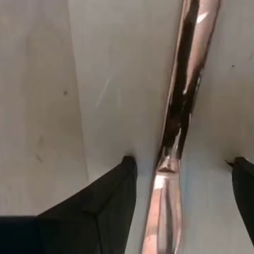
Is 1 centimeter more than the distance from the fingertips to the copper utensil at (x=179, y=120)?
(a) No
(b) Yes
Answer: a
